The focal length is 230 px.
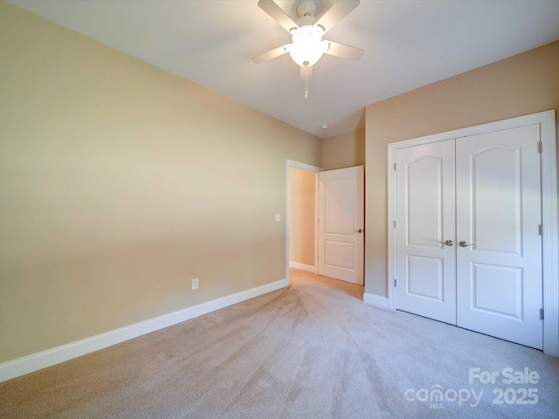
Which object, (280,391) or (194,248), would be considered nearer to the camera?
(280,391)

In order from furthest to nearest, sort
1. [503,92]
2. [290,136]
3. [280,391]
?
[290,136]
[503,92]
[280,391]

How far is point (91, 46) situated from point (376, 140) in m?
3.22

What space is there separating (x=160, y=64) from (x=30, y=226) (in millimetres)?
1867

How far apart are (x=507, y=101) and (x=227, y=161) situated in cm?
305

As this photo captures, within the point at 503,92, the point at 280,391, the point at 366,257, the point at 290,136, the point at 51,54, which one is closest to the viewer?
the point at 280,391

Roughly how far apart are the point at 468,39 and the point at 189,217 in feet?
10.4

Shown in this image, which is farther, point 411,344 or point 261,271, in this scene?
point 261,271

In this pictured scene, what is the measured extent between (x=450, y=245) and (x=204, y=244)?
2806 millimetres

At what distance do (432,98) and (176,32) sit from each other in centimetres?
275

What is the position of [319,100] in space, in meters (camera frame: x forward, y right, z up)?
(3.06, 0.53, 1.45)

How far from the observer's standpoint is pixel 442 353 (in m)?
2.01

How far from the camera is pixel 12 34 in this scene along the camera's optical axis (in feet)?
5.62

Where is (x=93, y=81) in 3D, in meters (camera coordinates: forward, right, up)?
(2.04, -1.66, 1.14)

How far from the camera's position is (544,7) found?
1675 mm

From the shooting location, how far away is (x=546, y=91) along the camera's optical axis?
2055 millimetres

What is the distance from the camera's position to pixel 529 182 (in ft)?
6.91

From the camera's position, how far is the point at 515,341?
2170 mm

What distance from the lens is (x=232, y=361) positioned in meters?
1.89

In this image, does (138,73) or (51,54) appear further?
(138,73)

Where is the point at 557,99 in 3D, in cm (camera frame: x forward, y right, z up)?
(201, 243, 96)

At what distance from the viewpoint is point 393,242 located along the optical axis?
2.95 m

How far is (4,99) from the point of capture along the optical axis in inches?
66.2
